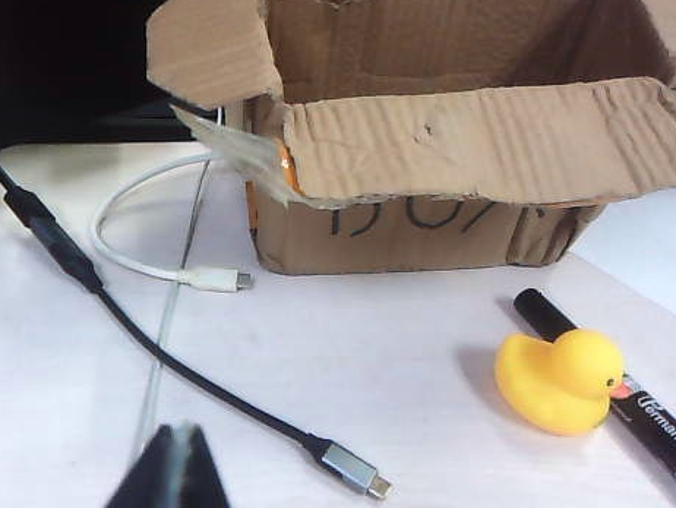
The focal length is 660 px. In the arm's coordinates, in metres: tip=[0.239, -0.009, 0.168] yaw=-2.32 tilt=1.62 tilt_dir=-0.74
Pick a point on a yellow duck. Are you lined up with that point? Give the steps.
Yellow duck: at (559, 384)
Going straight down, the gripper lands: below the picture
Offset right in the picture: about 0.145 m
Offset up in the picture: about 0.146 m
Picture right, in the arm's axes = (cos(yaw), sin(yaw)) = (cos(-2.32), sin(-2.32)) = (-0.681, -0.732)
Picture up, in the arm's axes = (-sin(yaw), cos(yaw)) = (0.732, -0.681)
Move = offset right * picture right + offset up * picture up = 0.145 * (-0.681, -0.732) + 0.146 * (0.732, -0.681) = (0.008, -0.206) m
New position = tip + move = (0.239, -0.009) + (0.008, -0.206) = (0.247, -0.215) m
Length of the move = sqrt(0.008^2 + (-0.206)^2) = 0.206 m
Lined up (within 0.02 m)? 0.206 >= 0.02, so no
